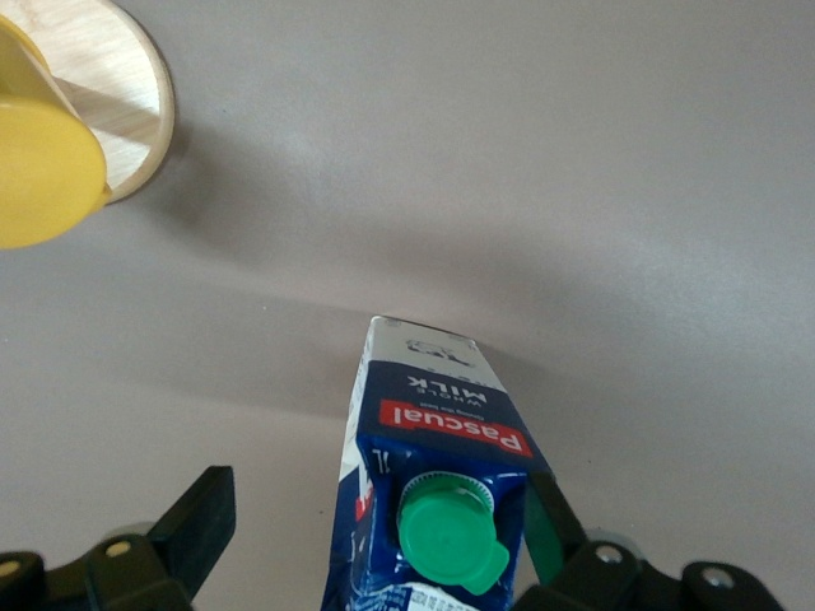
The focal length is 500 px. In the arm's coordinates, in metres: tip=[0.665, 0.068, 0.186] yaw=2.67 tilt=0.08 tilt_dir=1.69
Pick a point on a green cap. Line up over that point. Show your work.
Green cap: pixel (448, 541)
Where the gripper would land: (380, 497)
Gap right in the picture ≈ 0.021 m
Gap up in the picture ≈ -0.010 m
Picture right, in the arm's axes = (cos(yaw), sin(yaw)) = (cos(2.67), sin(2.67)) = (-0.891, 0.454)
Picture up, in the arm's axes = (-sin(yaw), cos(yaw)) = (-0.454, -0.891)
Move = gap right × picture right + gap up × picture up = 0.021 × (-0.891, 0.454) + (-0.010) × (-0.454, -0.891) = (-0.014, 0.018) m
Target = tip + move = (0.665, 0.068) + (-0.014, 0.018) = (0.651, 0.086) m
Length of the move = √((-0.014)² + 0.018²) = 0.023 m
Lined up already (within 0.02 m)? 0.023 ≥ 0.02, so no
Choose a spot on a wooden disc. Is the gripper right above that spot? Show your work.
Wooden disc: pixel (108, 69)
Where the gripper would land: (380, 497)
Gap right in the picture ≈ -0.165 m
Gap up in the picture ≈ 0.191 m
Picture right, in the arm's axes = (cos(yaw), sin(yaw)) = (cos(2.67), sin(2.67)) = (-0.891, 0.454)
Picture up, in the arm's axes = (-sin(yaw), cos(yaw)) = (-0.454, -0.891)
Move = gap right × picture right + gap up × picture up = -0.165 × (-0.891, 0.454) + 0.191 × (-0.454, -0.891) = (0.060, -0.245) m
Target = tip + move = (0.665, 0.068) + (0.060, -0.245) = (0.725, -0.177) m
Length of the move = √(0.060² + (-0.245)²) = 0.252 m
Lined up (within 0.02 m)? 0.252 ≥ 0.02, so no
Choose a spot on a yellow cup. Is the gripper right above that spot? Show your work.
Yellow cup: pixel (52, 158)
Where the gripper would land: (380, 497)
Gap right in the picture ≈ -0.121 m
Gap up in the picture ≈ 0.118 m
Picture right, in the arm's axes = (cos(yaw), sin(yaw)) = (cos(2.67), sin(2.67)) = (-0.891, 0.454)
Picture up, in the arm's axes = (-sin(yaw), cos(yaw)) = (-0.454, -0.891)
Move = gap right × picture right + gap up × picture up = -0.121 × (-0.891, 0.454) + 0.118 × (-0.454, -0.891) = (0.054, -0.160) m
Target = tip + move = (0.665, 0.068) + (0.054, -0.160) = (0.719, -0.092) m
Length of the move = √(0.054² + (-0.160)²) = 0.169 m
Lined up (within 0.02 m)? 0.169 ≥ 0.02, so no
